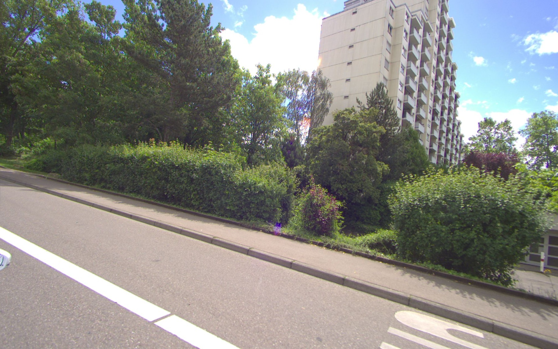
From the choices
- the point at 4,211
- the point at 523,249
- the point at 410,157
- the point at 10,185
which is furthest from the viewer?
the point at 410,157

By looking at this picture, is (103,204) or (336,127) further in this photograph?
(336,127)

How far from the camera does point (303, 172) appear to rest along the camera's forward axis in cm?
2677

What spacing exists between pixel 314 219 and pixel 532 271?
1694 cm

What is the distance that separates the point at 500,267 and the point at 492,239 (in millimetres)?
521

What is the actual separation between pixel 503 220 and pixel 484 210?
41cm

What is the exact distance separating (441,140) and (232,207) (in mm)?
65981

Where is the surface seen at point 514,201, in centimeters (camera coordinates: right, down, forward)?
(454, 35, 557)

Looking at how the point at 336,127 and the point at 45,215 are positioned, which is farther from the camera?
the point at 336,127

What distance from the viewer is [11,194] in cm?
903

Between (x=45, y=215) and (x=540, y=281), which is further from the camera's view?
(x=540, y=281)

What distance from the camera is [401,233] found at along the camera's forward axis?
264 inches

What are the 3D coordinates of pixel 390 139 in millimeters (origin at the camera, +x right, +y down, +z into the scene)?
(10672, -4034, 27858)

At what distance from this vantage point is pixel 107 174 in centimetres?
1238

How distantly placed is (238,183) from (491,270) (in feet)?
22.6

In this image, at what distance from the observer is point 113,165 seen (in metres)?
12.2

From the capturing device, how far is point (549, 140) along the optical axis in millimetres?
57217

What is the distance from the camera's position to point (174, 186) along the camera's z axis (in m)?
10.3

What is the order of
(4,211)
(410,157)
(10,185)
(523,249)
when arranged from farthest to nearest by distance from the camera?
(410,157)
(10,185)
(4,211)
(523,249)

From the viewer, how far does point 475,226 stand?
20.5 feet

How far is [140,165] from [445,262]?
10.7m

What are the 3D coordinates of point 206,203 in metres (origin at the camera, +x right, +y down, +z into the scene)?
(-2.46, 0.67, 9.60)

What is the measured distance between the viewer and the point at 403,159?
29.9 metres
